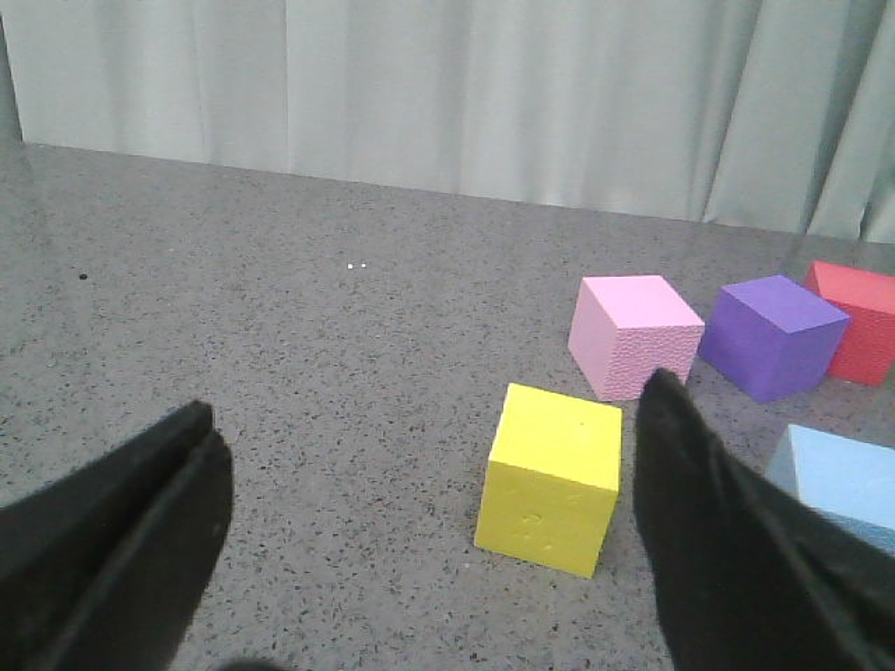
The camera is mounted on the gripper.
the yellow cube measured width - 6.0 cm
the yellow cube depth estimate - 31.8 cm
